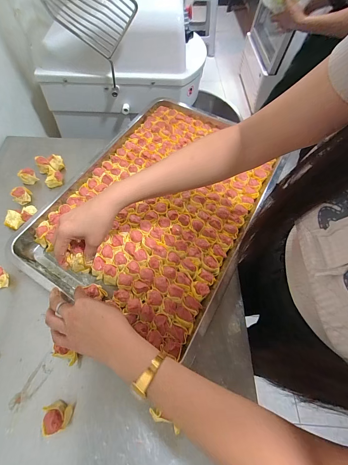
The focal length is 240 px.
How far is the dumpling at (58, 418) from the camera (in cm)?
34.9
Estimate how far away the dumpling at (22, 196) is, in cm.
56.8
